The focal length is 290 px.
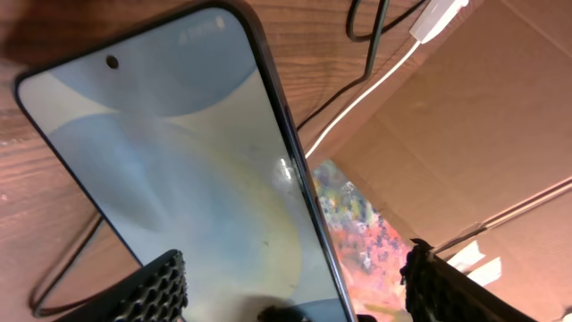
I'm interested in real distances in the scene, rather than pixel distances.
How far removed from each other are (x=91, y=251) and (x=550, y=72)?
2.894 ft

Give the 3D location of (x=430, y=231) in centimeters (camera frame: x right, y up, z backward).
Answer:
(44.3, -21.5, -89.2)

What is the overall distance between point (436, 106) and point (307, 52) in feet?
2.248

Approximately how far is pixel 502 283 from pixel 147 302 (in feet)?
3.442

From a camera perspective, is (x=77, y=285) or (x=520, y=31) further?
(x=520, y=31)

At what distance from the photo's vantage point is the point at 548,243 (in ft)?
2.423

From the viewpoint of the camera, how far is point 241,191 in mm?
85

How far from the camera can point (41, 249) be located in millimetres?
175

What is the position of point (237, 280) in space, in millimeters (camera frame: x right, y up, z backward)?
(-18, -43, -106)

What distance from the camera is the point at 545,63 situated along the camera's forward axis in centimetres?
63.5

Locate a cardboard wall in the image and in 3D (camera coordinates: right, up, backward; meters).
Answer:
[483, 117], at (0.496, 0.111, -0.728)

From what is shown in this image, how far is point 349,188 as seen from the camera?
100.4 cm

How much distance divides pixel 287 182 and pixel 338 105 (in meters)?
0.366

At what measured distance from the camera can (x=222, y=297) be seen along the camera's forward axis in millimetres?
110

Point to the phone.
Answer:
(189, 170)

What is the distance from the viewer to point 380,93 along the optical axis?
630 millimetres

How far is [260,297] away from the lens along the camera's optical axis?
10.9cm

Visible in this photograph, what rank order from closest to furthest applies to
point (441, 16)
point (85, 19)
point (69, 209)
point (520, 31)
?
1. point (85, 19)
2. point (69, 209)
3. point (441, 16)
4. point (520, 31)

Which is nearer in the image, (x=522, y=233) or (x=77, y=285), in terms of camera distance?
(x=77, y=285)
